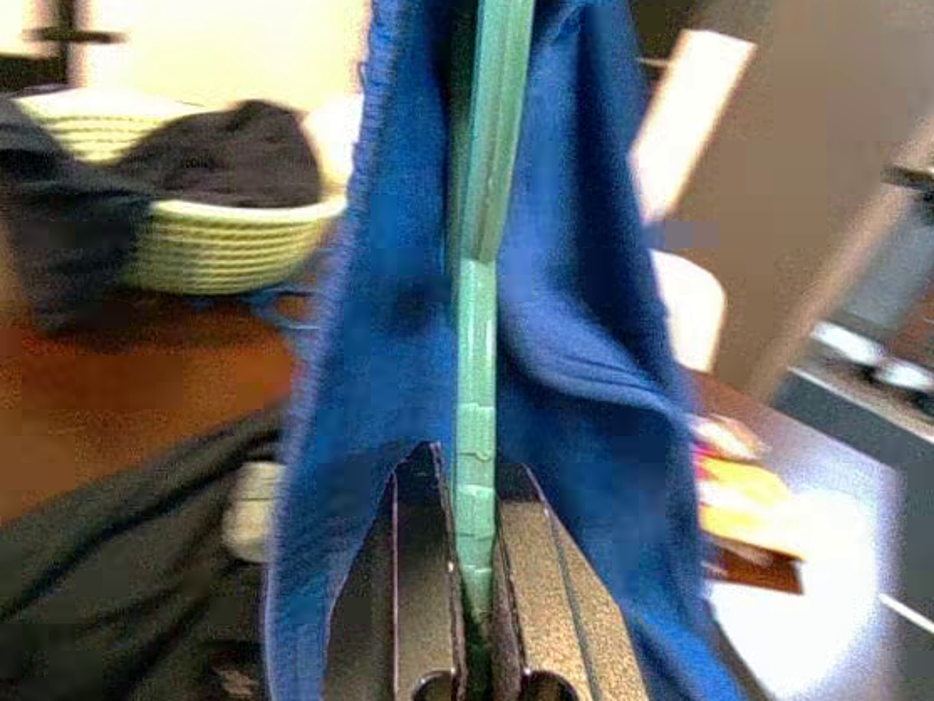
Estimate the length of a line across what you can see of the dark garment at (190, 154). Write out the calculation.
Physical size ≈ 16.4 cm
Endpoints: (124, 154), (312, 154)
Size in the image = 312 − 124 = 188 px
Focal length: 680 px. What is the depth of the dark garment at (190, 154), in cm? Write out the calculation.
Depth = focal length × physical size ÷ size in the image = 680 × 16.4 ÷ 188 = 59.3 cm
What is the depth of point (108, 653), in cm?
28.1
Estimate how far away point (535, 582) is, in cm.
7.4
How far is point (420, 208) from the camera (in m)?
0.106
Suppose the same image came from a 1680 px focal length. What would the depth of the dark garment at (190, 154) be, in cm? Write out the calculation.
Depth = focal length × physical size ÷ size in the image = 1680 × 16.4 ÷ 188 = 146.6 cm
